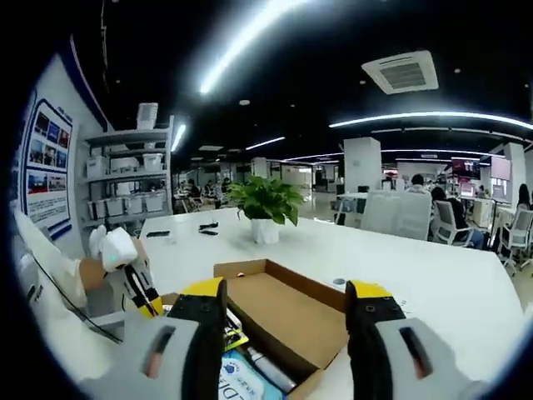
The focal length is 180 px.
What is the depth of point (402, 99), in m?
2.147
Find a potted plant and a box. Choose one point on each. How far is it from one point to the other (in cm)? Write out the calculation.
Potted plant: at (269, 202), depth ~ 78.3 cm
Box: at (291, 316), depth ~ 26.0 cm
Gap across the image ~ 21.4 cm
Depth gap = 78.3 - 26.0 = 52.3 cm
Total distance = sqrt(gap across the image**2 + depth gap**2) = sqrt(21.4**2 + 52.3**2) = 56.5 cm
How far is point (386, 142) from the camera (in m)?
5.031
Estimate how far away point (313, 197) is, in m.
5.505
